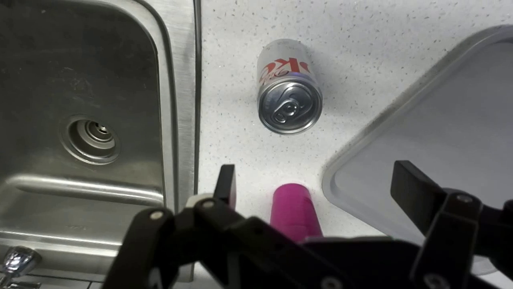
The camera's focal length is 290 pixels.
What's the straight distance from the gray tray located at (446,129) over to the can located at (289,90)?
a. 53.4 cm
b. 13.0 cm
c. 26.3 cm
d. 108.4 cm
c. 26.3 cm
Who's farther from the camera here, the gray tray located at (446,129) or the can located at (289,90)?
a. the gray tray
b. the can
a. the gray tray
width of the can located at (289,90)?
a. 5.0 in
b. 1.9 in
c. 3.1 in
b. 1.9 in
